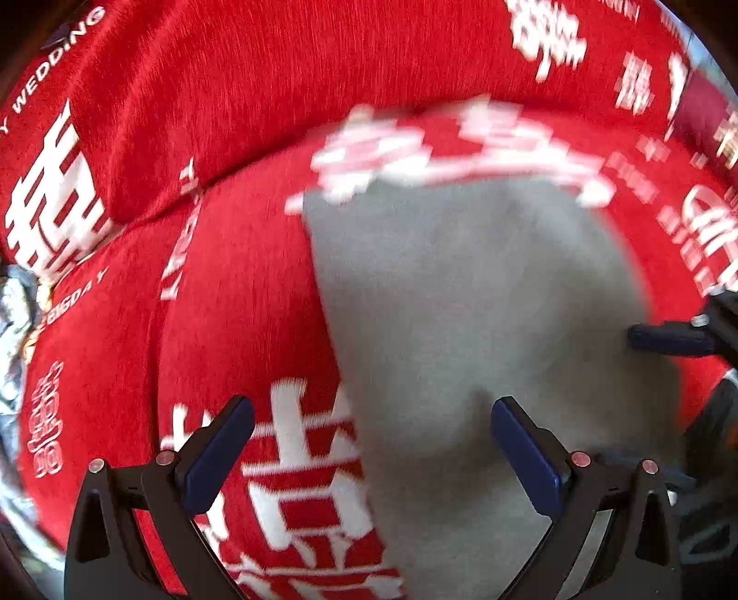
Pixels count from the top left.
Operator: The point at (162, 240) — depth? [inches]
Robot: ~14.2 in.
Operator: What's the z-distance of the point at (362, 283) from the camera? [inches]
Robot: ~7.7 in.
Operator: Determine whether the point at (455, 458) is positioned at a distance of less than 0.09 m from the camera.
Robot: Nope.
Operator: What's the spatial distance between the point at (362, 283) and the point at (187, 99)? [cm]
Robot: ~38.6 cm.
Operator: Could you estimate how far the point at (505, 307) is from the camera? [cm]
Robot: ~16.1 cm.
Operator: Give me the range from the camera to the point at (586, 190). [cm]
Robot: ~24.8 cm.
